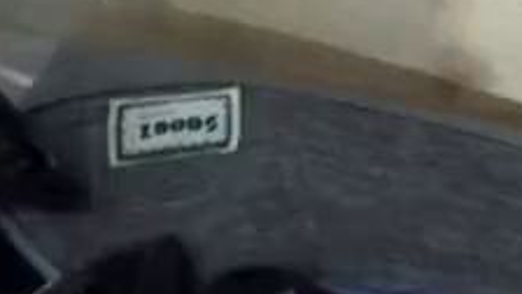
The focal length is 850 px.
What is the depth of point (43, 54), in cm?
29.2
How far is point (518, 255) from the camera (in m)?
0.23
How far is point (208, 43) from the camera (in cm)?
28.5
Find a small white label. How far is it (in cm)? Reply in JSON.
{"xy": [168, 124], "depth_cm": 23.4}
